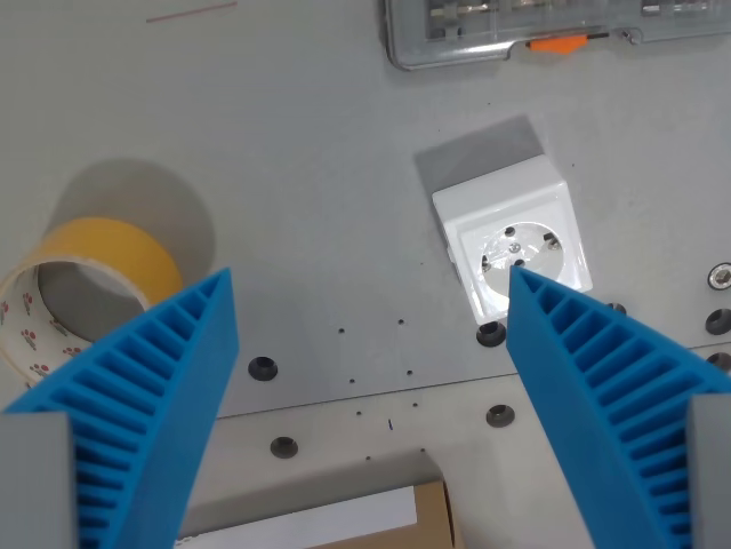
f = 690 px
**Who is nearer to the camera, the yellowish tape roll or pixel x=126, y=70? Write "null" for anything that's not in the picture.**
pixel x=126, y=70

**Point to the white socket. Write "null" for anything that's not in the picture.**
x=516, y=243

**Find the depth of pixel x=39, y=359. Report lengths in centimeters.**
37

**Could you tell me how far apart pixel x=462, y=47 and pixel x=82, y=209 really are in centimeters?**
22

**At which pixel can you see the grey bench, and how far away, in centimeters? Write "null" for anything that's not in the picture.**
x=297, y=149, 36 cm

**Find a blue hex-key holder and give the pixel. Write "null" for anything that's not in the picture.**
null

